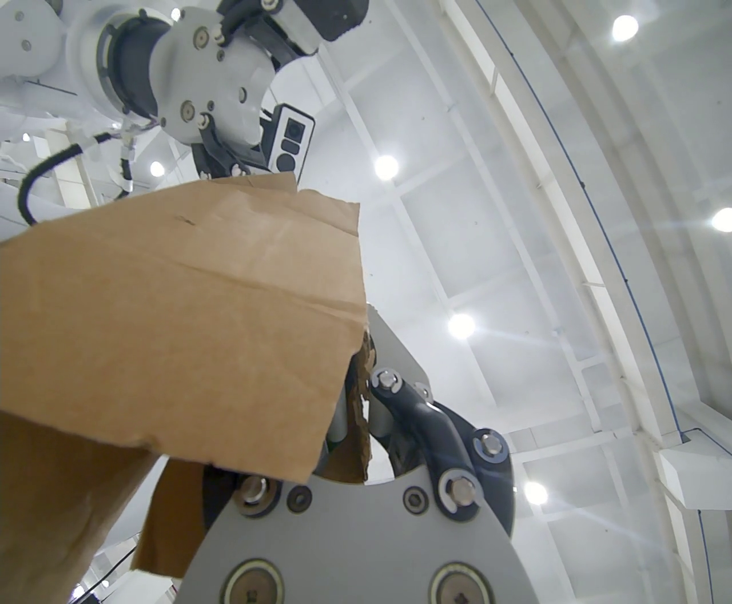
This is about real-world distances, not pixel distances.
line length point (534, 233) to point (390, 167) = 9 ft
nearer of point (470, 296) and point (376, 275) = point (470, 296)
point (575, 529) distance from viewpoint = 13 ft
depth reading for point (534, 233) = 14 ft
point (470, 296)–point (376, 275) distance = 6 ft
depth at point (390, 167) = 17 ft
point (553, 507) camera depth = 14 ft
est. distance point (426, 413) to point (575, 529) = 21 ft
